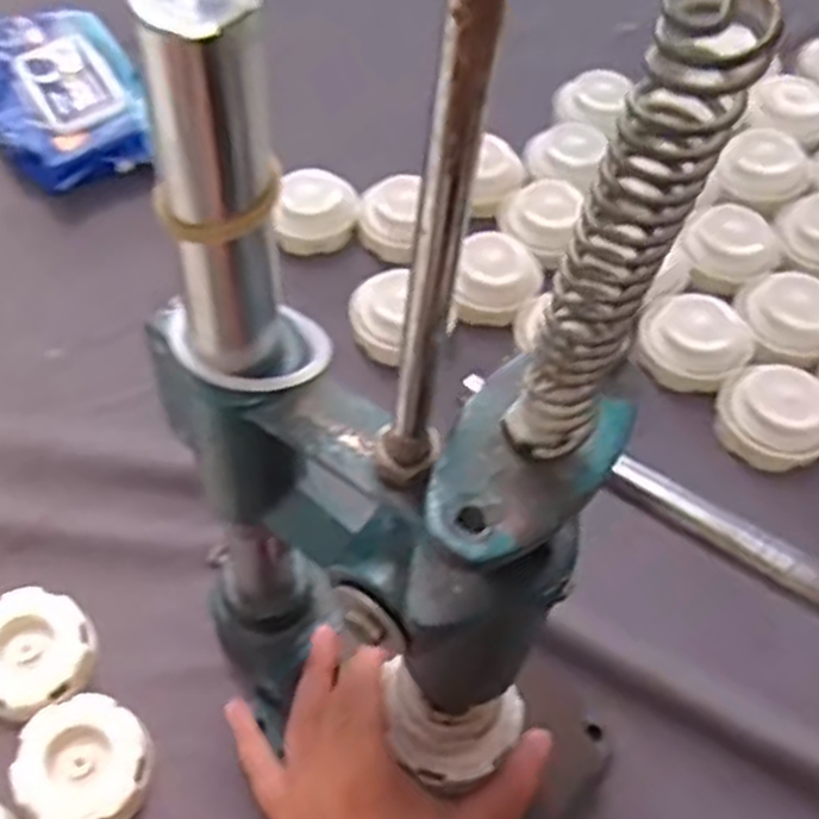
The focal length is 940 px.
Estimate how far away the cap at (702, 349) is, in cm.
56.0
